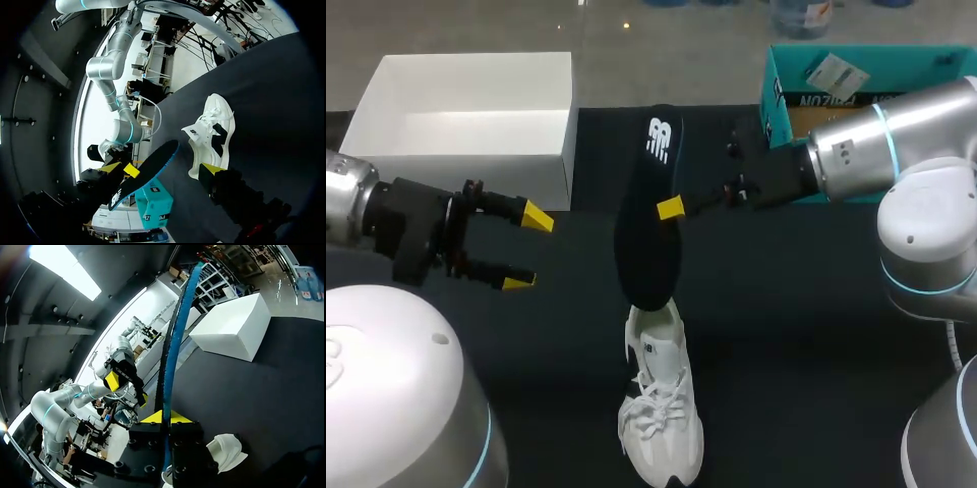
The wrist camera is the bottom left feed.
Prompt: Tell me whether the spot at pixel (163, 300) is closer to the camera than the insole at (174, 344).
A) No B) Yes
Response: A

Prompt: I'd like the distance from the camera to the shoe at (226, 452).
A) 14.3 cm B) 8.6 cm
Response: A

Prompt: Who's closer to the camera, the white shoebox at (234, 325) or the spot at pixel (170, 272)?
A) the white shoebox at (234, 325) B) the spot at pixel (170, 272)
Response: A

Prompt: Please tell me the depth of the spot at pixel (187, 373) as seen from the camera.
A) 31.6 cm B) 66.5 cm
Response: B

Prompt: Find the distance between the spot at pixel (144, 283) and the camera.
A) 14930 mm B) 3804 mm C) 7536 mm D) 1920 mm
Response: B

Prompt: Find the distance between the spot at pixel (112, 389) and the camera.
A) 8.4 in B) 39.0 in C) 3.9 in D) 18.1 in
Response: A

